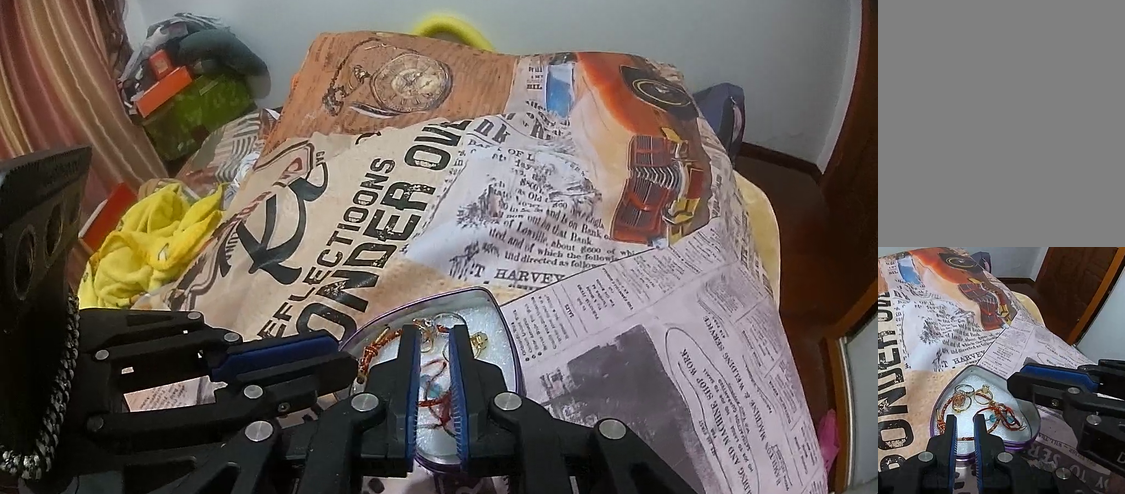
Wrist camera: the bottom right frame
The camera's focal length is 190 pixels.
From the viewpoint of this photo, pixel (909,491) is 5 centimetres away.
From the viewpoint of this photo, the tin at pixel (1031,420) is 18 centimetres away.
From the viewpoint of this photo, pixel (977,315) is 32 centimetres away.
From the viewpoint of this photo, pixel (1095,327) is 113 centimetres away.
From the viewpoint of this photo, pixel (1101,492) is 16 centimetres away.
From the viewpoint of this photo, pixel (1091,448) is 7 centimetres away.
